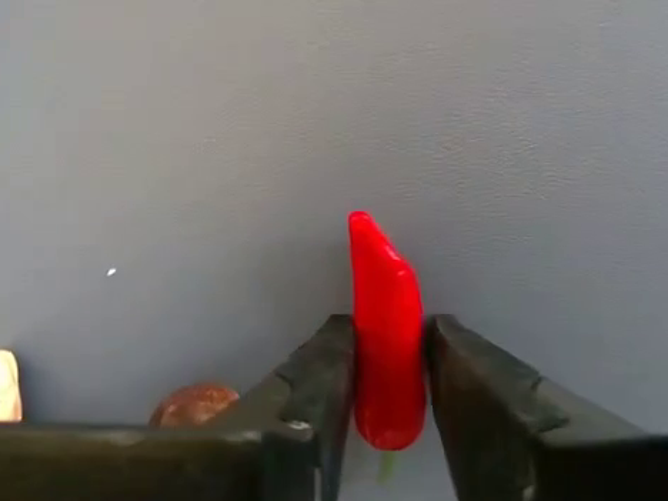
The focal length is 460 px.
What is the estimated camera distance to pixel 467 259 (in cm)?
10.4

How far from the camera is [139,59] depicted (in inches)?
3.77

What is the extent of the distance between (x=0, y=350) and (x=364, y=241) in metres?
0.098

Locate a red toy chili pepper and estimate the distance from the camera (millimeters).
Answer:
[387, 301], 93 millimeters

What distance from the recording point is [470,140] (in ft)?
0.318

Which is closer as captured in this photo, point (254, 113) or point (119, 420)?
point (254, 113)

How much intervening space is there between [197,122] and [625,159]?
9.1cm

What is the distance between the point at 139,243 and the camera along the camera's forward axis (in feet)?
0.351

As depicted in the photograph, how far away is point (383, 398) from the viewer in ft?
0.314

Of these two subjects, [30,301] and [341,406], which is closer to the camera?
[341,406]

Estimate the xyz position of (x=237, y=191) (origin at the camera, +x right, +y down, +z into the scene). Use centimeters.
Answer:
(-2.1, -1.3, 10.3)

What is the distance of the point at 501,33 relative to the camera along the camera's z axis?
0.091 m

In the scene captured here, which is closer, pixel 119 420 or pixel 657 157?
pixel 657 157

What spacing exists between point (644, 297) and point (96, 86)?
130mm

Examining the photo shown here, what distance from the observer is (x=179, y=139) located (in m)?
0.100

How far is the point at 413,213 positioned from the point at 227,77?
0.049 meters

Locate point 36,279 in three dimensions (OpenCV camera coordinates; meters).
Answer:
(-0.072, 0.007, 0.111)

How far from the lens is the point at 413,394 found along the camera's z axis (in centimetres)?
8.8
